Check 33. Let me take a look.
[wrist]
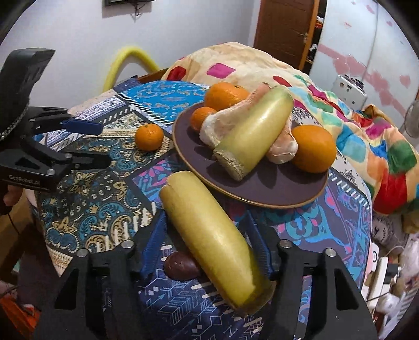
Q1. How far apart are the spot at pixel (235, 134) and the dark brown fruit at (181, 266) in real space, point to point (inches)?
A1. 4.2 inches

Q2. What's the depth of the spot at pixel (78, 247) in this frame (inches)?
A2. 3.7 inches

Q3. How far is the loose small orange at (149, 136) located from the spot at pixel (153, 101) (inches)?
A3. 5.4 inches

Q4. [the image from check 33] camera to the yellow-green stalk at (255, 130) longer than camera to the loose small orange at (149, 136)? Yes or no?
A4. no

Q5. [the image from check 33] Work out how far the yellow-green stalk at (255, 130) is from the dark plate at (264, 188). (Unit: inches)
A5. 2.1 inches

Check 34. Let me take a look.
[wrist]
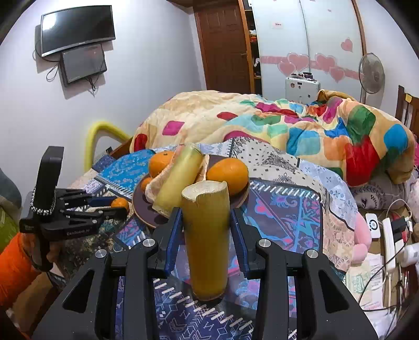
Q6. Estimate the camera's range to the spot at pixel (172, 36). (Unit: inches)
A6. 64.3 inches

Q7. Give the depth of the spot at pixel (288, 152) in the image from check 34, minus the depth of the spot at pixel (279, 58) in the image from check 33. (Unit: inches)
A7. -52.7 inches

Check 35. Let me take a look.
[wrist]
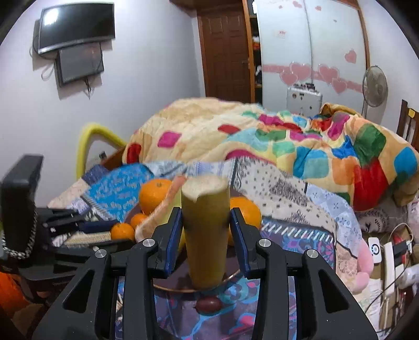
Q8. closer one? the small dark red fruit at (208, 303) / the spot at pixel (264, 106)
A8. the small dark red fruit at (208, 303)

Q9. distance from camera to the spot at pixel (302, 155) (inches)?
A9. 16.9 inches

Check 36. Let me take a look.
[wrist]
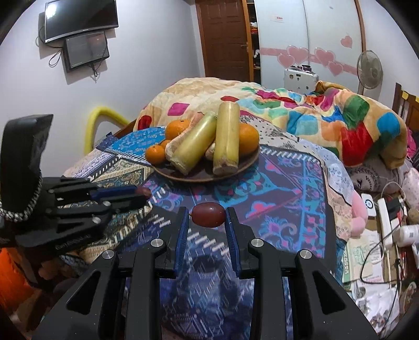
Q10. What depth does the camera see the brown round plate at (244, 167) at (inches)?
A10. 8.7 inches

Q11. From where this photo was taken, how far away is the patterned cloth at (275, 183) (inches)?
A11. 8.7 inches

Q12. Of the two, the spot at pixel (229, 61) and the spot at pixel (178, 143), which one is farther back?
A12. the spot at pixel (229, 61)

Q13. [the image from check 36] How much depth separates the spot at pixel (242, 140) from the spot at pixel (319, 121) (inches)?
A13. 8.5 inches

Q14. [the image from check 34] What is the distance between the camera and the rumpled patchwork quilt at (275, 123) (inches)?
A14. 22.1 inches

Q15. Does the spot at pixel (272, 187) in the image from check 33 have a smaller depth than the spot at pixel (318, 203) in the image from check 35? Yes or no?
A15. yes

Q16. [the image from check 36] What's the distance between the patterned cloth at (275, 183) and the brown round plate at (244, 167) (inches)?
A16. 2.1 inches

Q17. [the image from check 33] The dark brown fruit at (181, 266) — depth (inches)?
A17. 3.7 inches

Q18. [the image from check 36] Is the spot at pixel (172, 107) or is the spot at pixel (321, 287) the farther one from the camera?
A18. the spot at pixel (172, 107)

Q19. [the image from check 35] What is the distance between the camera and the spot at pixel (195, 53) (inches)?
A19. 84.5 inches

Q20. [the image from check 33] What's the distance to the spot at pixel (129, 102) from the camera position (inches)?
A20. 10.1 inches

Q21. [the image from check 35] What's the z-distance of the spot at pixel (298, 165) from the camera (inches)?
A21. 16.6 inches

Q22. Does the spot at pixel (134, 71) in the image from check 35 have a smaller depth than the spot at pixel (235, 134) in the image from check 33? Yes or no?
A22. no

